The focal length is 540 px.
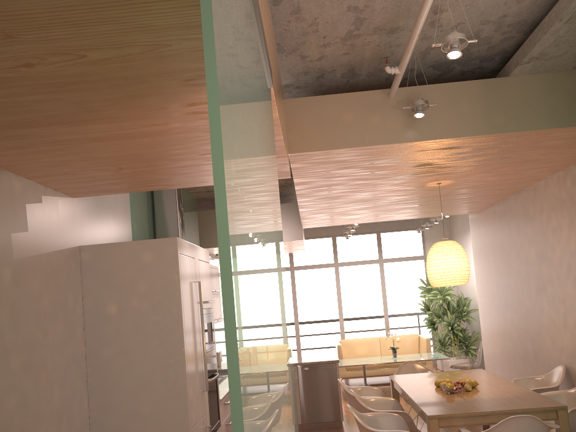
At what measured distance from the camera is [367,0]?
125 inches

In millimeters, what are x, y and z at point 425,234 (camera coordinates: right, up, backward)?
(3141, -426, -12406)

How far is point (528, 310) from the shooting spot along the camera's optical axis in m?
6.34

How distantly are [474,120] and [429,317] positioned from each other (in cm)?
814

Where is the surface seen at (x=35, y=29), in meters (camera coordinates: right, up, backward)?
(-0.74, 0.55, -1.64)

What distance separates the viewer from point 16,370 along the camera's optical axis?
9.60ft

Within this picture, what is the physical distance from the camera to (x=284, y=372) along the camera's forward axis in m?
1.41

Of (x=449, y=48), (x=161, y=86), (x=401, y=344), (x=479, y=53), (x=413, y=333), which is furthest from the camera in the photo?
(x=413, y=333)

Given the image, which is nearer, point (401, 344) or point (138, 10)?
point (138, 10)

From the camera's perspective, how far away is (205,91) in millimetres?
2215

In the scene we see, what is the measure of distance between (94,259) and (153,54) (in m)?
2.42

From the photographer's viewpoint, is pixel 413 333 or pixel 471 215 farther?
pixel 413 333

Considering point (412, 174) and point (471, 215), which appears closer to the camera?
point (412, 174)

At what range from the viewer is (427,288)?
458 inches

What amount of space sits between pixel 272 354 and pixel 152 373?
298cm

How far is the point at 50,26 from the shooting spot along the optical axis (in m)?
1.63

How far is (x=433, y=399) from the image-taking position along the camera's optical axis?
4.54 m

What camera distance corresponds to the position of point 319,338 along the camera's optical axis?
479 inches

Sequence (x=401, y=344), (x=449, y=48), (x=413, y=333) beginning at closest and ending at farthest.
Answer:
(x=449, y=48)
(x=401, y=344)
(x=413, y=333)

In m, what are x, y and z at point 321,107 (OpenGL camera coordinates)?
(0.24, 0.77, -3.95)

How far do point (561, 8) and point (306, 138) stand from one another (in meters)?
1.70

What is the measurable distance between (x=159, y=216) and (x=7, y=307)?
2.91 metres

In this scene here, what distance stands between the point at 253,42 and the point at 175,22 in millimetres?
419
